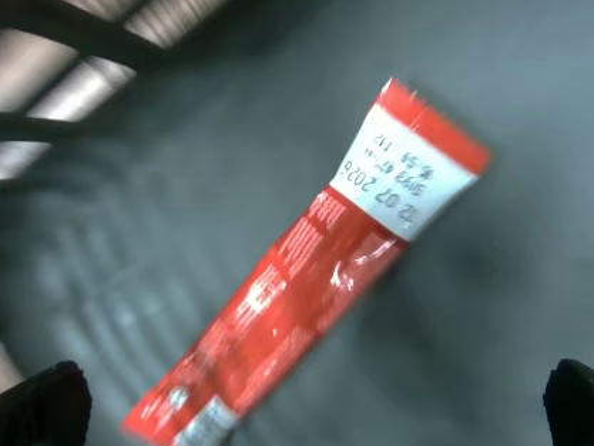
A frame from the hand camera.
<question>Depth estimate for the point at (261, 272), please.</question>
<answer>140 mm</answer>
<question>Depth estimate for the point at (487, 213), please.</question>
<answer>126 mm</answer>
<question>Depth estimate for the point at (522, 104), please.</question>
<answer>122 mm</answer>
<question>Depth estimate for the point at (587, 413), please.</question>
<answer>79 mm</answer>
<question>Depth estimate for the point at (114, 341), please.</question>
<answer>160 mm</answer>
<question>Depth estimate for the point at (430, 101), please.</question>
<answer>127 mm</answer>
